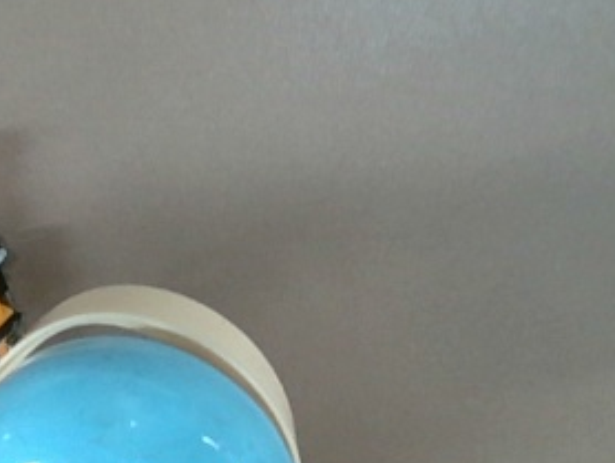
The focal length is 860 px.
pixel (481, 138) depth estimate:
26.1cm
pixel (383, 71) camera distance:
25.8cm
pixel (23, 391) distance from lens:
12.5cm
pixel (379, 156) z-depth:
26.2cm
